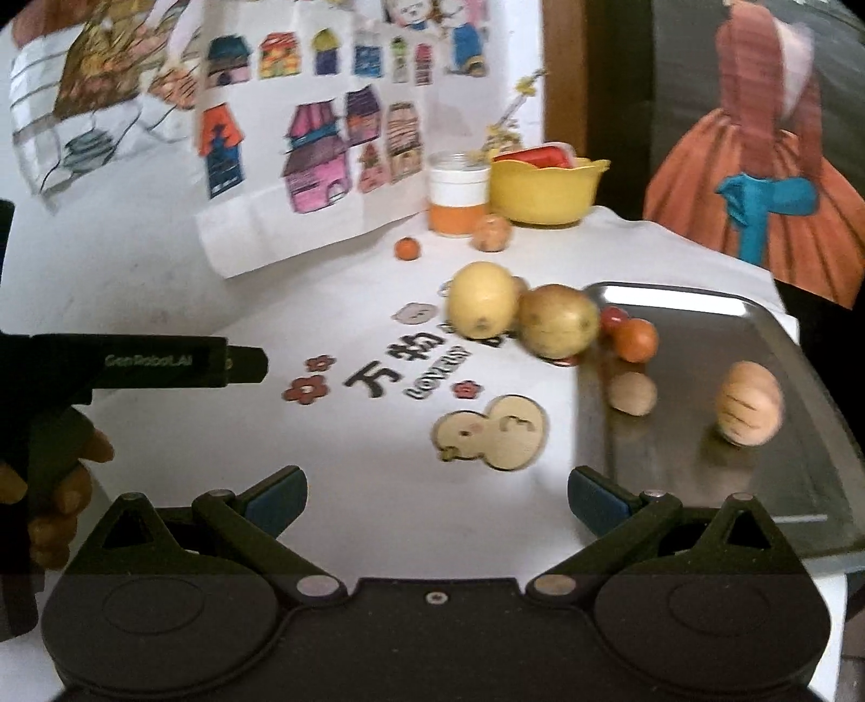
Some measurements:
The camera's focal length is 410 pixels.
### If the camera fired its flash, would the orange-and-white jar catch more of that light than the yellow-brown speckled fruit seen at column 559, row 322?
no

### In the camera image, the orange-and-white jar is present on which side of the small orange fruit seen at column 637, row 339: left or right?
left

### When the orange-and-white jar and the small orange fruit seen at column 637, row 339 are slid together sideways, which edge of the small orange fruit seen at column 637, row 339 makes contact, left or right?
left

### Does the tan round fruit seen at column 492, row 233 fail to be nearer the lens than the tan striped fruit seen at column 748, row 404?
yes

